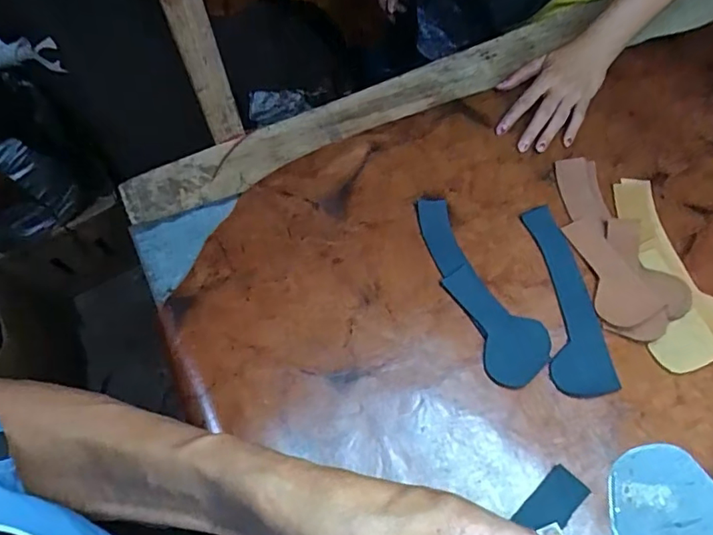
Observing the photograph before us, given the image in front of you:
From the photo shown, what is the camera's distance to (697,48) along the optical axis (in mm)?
712

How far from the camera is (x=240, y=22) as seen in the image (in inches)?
51.92

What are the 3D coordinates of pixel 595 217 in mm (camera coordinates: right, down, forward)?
(258, -55, 581)

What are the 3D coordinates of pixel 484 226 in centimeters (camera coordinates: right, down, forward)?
(14.0, -4.5, 58.7)

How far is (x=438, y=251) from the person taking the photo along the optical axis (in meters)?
0.570

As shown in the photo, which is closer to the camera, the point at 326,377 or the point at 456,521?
the point at 456,521

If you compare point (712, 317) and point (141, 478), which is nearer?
point (141, 478)

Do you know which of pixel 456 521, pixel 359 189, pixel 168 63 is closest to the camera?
pixel 456 521

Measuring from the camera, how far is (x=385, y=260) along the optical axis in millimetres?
569

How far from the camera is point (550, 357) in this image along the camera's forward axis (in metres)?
0.511

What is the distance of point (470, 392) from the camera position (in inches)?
19.68

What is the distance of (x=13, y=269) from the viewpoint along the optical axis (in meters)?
1.407

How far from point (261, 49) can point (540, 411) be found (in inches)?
46.93

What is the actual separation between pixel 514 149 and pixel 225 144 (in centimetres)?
34.5

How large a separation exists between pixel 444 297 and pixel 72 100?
123.7 centimetres

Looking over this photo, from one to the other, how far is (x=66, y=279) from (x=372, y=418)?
134.1 cm

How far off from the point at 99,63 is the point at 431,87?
3.284ft

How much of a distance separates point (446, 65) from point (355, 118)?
5.84 inches

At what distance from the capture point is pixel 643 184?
0.604 meters

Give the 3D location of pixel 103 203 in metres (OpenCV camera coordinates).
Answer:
(-0.656, -0.165, 1.391)

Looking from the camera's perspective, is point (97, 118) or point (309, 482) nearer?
point (309, 482)

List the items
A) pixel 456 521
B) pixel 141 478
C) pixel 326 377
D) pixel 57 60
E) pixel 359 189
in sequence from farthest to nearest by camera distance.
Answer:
pixel 57 60 > pixel 359 189 > pixel 326 377 > pixel 141 478 > pixel 456 521

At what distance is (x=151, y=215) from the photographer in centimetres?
59.5
